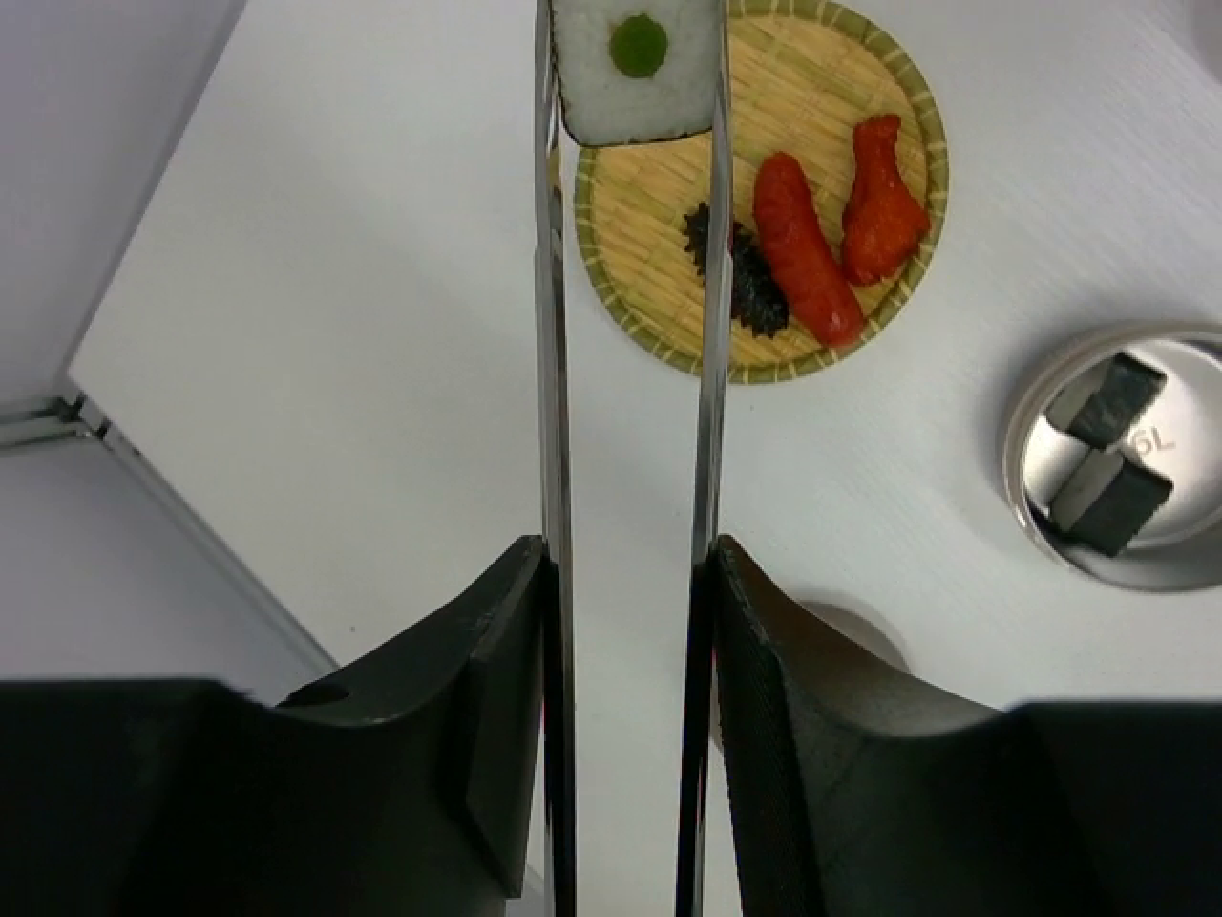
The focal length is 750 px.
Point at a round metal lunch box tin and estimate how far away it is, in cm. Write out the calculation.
Position in the image: (1026, 411)
Edges: (1112, 329), (1112, 583)
Size in pixels = 583 - 329 = 254 px
True size ≈ 10.9 cm
Distance = focal length · true size / size in pixels = 750 · 10.9 / 254 = 32.2 cm
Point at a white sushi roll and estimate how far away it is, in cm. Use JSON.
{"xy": [636, 73], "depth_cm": 11.2}
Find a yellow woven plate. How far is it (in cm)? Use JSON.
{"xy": [659, 316], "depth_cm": 38.9}
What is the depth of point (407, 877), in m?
0.065
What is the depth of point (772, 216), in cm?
34.5
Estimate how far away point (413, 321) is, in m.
0.454
